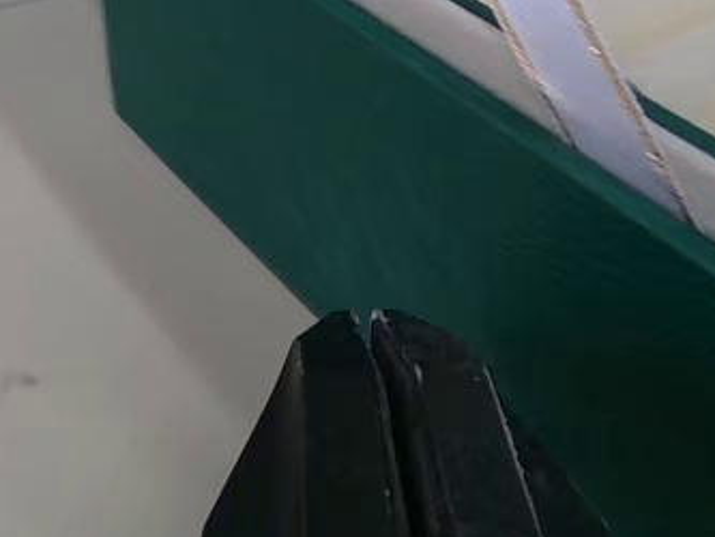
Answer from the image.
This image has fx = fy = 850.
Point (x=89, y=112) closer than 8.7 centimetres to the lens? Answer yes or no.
no

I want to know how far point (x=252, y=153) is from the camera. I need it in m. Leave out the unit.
0.137

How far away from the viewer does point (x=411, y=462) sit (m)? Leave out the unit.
0.067

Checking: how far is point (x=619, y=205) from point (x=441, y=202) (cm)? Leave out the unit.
2.6

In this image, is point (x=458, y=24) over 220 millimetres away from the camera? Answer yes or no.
no

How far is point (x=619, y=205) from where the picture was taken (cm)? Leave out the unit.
8.4

